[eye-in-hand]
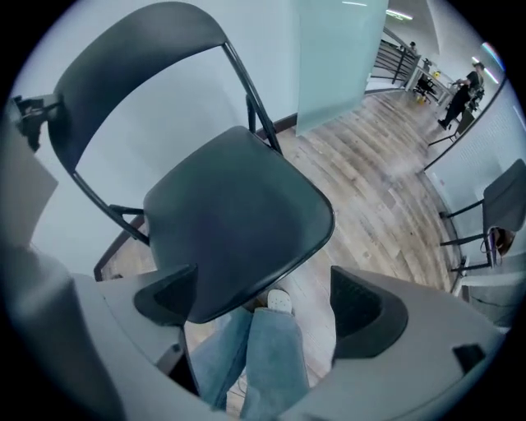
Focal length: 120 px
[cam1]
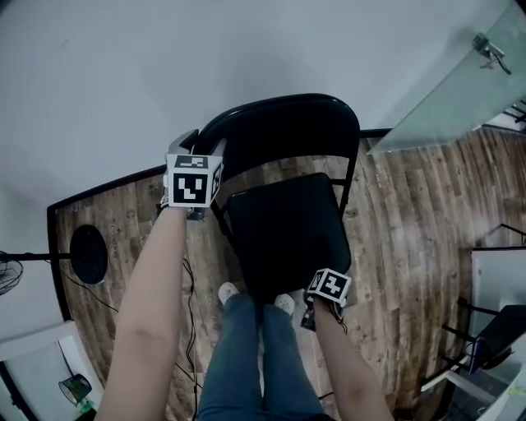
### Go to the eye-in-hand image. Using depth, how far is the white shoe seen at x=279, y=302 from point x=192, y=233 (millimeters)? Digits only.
482

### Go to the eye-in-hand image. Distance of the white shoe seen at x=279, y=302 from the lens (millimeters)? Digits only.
467

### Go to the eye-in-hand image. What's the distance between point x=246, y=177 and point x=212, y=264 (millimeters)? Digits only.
181

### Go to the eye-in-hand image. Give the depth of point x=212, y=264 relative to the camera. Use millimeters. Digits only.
202

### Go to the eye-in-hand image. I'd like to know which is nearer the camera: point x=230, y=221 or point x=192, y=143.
point x=230, y=221

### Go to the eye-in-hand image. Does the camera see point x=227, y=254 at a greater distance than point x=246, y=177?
no

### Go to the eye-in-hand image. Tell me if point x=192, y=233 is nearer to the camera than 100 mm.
no

